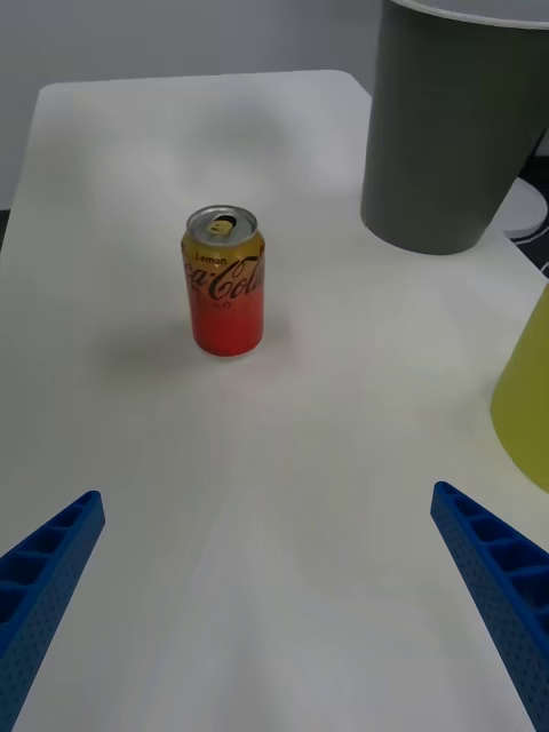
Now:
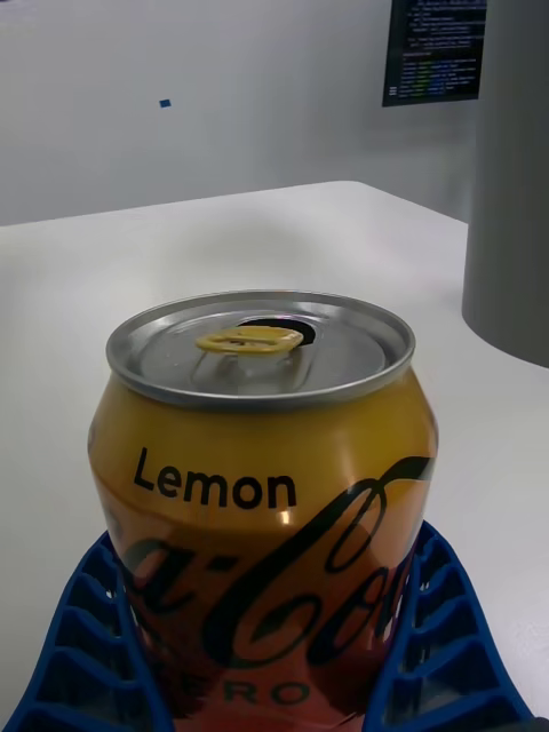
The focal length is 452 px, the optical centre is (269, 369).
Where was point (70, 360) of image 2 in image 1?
[128, 207]
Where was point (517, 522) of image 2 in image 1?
[332, 304]
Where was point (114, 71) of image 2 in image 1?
out of view
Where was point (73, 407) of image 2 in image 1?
[134, 234]
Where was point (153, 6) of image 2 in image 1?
out of view
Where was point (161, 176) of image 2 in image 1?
[180, 22]
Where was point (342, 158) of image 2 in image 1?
[362, 21]
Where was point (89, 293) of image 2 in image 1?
[133, 160]
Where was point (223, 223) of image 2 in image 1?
[230, 107]
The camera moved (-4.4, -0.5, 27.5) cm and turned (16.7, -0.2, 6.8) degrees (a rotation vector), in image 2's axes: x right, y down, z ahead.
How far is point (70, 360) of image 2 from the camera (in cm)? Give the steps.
Match in image 1: (128, 207)
Lens distortion: small
Without the rotation = (128, 207) rotated by (-16.7, 0.2, -6.8) degrees = (127, 361)
Shift in x = 127 − 70 = 57 px
Pixels from centre = 127 − 269 = -142 px
Depth = (focal length × move right − pixels from centre × move ahead) ÷ shift = (452 × (-4.4) − (-142) × 27.5) ÷ 57 = (-1988.8 − (-3905)) ÷ 57 = 1916.2 ÷ 57 = 33.6 cm
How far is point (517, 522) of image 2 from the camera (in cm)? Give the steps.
Match in image 1: (332, 304)
Lens distortion: small
Without the rotation = (332, 304) rotated by (-16.7, 0.2, -6.8) degrees = (333, 429)
Shift in x = 333 − 517 = -184 px
Pixels from centre = 333 − 269 = 64 px
Depth = (focal length × move right − pixels from centre × move ahead) ÷ shift = (452 × (-4.4) − 64 × 27.5) ÷ (-184) = (-1988.8 − 1760) ÷ (-184) = -3748.8 ÷ (-184) = 20.4 cm
